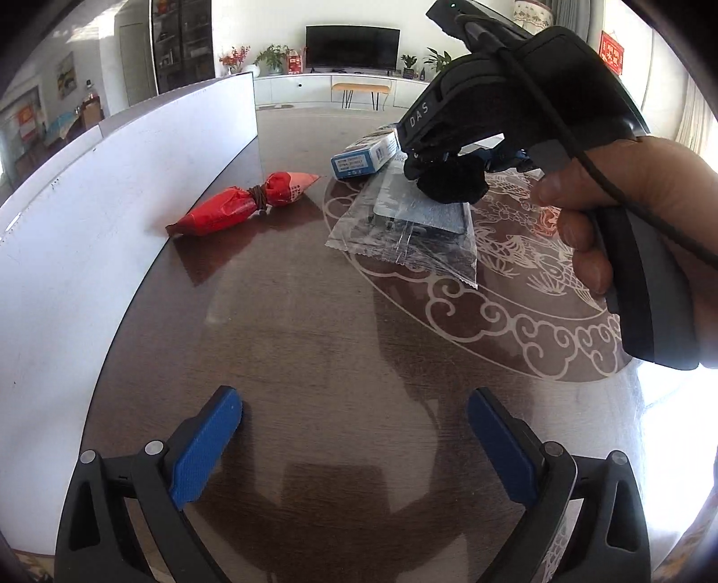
**Question:** Depth-wise, how much farther is the point at <311, 86> than the point at <560, 156>?
**Answer:** That's about 1876 mm.

**Question:** Tell me: the point at <464, 98> or the point at <198, 337>, which is nearer the camera?
**Answer:** Going with the point at <464, 98>.

**Question:** I want to know how far the point at <351, 459> is from the point at <311, 86>.
**Answer:** approx 2892 mm

**Question:** Is the point at <351, 459> out past 300 mm from the camera?
**Answer:** no

